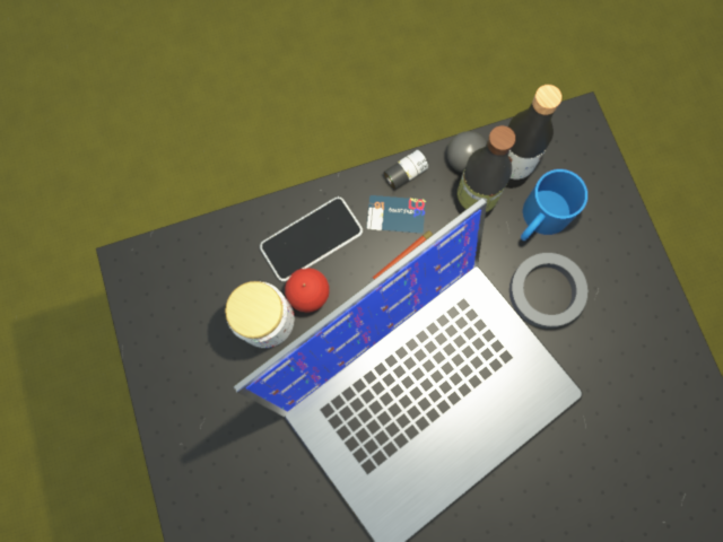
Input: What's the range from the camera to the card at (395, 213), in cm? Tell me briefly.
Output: The card at (395, 213) sits about 96.7 cm away.
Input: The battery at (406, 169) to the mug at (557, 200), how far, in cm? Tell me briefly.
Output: Close to 23.5 cm.
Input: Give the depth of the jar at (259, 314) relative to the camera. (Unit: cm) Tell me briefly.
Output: Maybe 83.8 cm.
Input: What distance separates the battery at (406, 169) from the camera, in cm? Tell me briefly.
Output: 94.9 cm.
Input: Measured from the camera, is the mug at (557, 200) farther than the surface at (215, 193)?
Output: No
